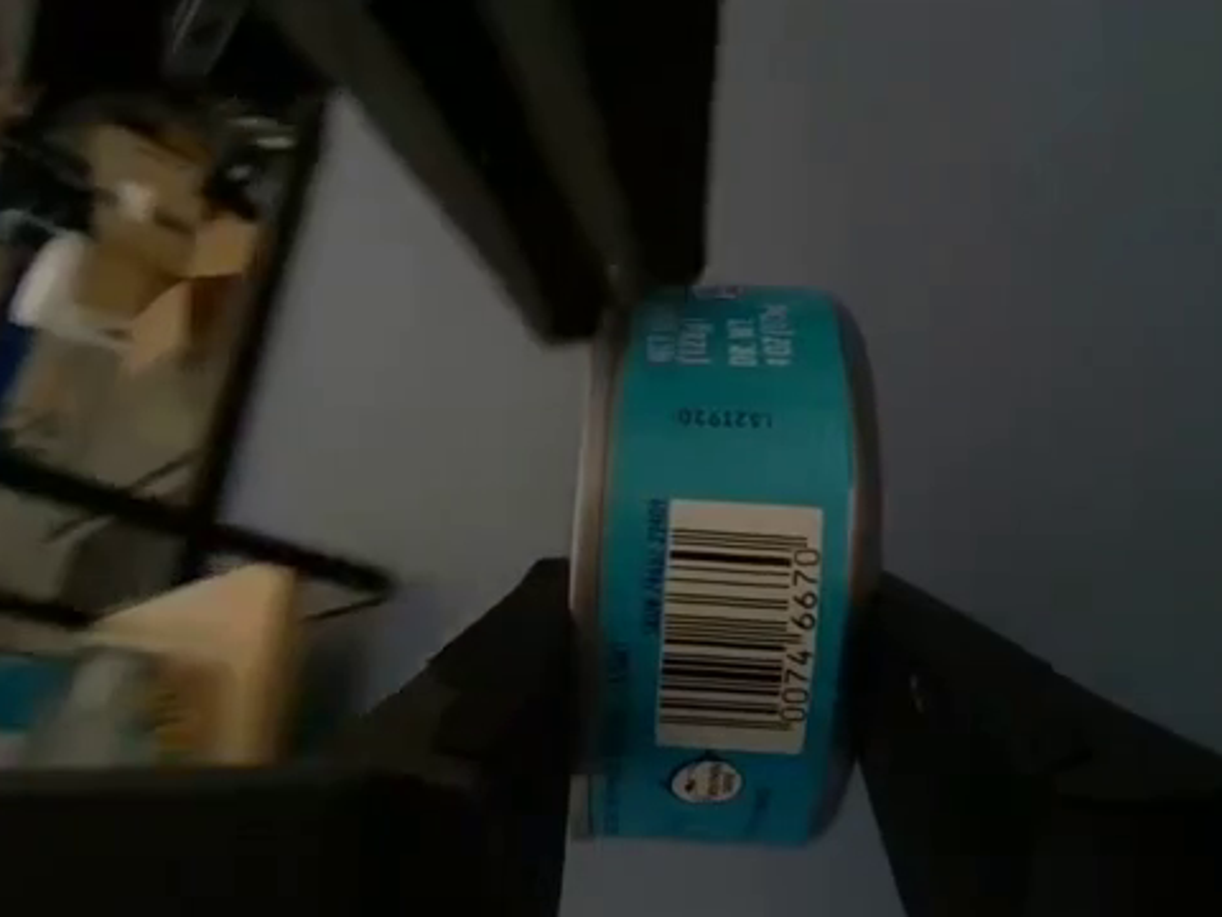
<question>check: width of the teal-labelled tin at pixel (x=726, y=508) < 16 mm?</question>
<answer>nope</answer>
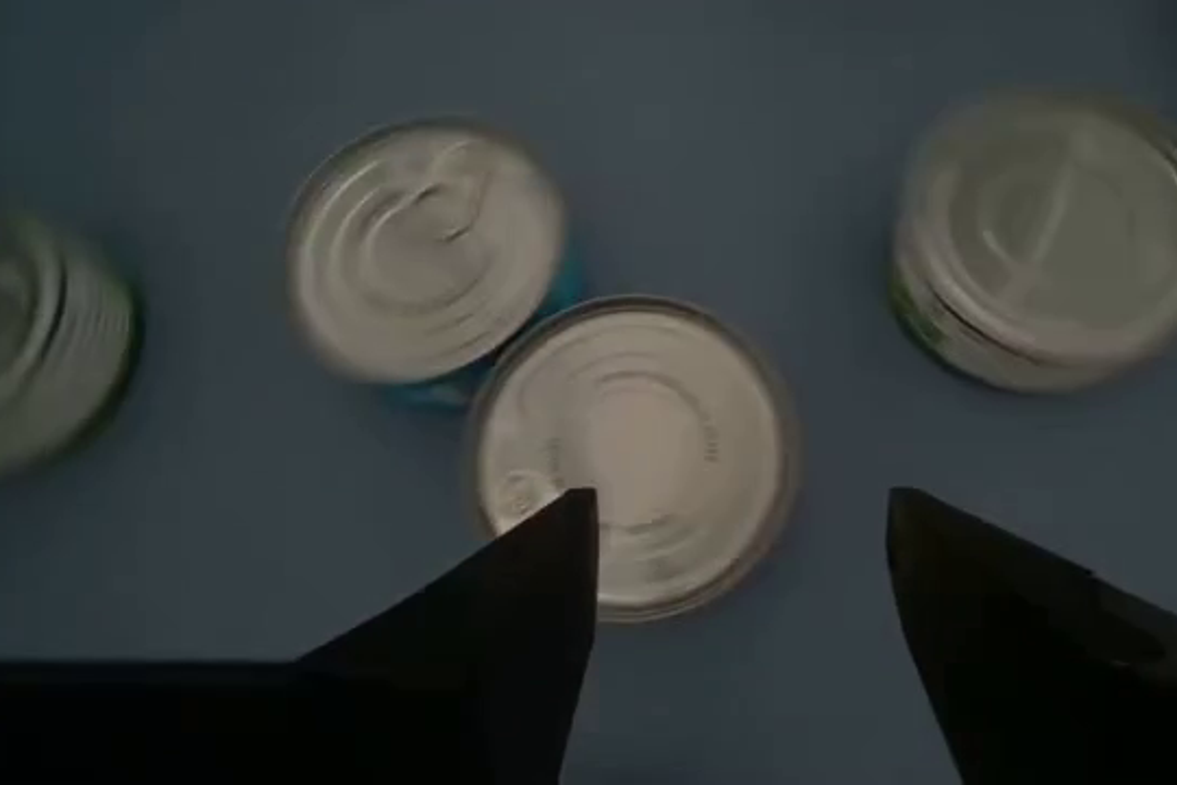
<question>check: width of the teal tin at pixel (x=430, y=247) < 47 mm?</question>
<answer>nope</answer>
